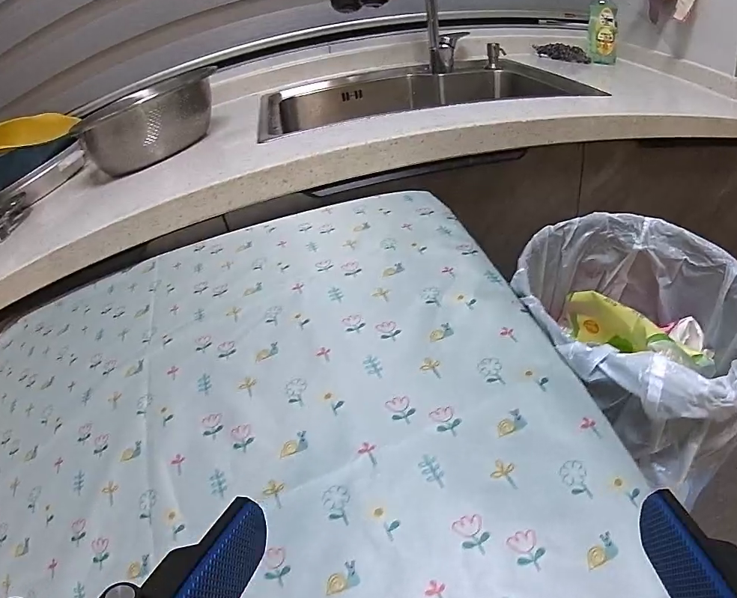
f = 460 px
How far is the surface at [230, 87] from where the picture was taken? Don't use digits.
Ninety-five centimetres
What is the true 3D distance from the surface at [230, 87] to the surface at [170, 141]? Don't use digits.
Thirty-seven centimetres
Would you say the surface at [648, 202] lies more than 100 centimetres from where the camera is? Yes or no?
No
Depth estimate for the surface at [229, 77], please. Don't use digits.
Ninety-five centimetres
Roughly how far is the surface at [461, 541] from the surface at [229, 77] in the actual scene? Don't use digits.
One hundred five centimetres
